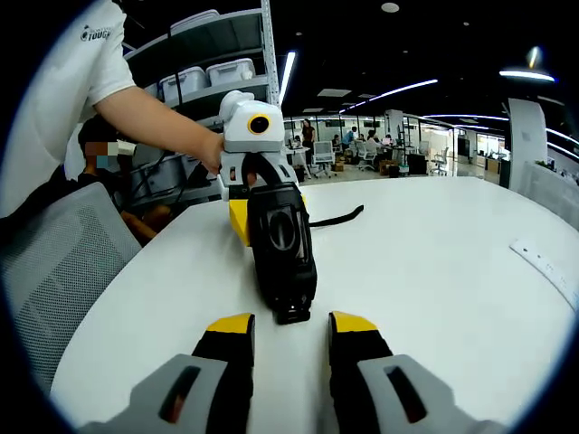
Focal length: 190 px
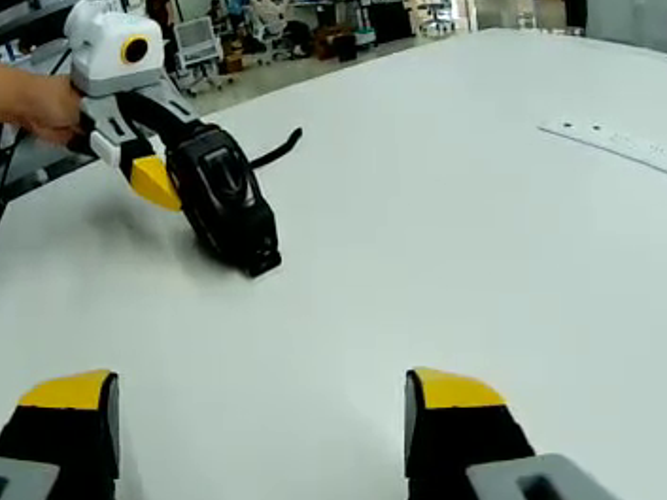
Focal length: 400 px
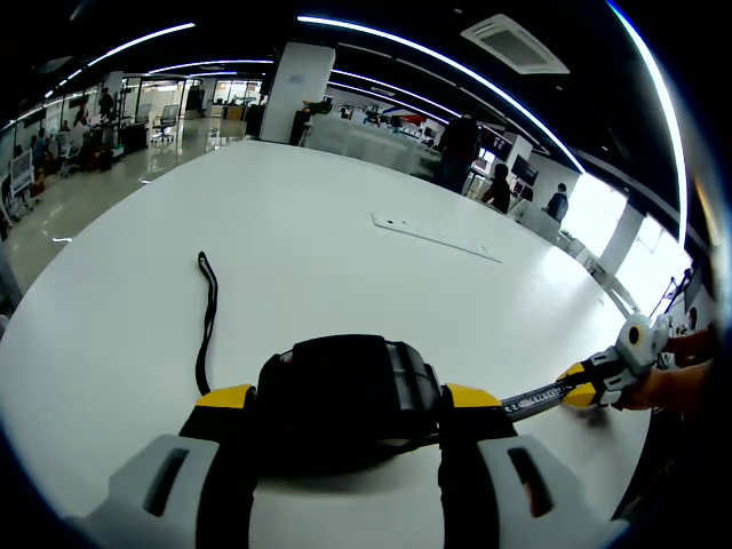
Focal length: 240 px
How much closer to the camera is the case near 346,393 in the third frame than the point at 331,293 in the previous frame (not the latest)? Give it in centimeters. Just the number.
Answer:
15.9
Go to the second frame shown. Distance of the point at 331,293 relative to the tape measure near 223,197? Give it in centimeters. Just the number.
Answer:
8.8
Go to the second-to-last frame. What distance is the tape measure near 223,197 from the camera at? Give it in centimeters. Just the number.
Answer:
23.8
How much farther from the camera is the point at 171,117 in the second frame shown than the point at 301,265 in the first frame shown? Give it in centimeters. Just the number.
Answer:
17.4
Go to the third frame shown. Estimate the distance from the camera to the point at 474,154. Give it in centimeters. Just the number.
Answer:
231.5
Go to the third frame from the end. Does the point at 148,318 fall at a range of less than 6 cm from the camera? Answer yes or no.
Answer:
no
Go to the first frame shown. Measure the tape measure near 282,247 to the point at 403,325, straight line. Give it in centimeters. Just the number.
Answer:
10.4
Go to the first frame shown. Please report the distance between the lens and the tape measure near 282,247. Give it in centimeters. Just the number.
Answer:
12.9
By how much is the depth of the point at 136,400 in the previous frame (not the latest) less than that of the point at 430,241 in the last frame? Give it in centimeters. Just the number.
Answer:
22.5
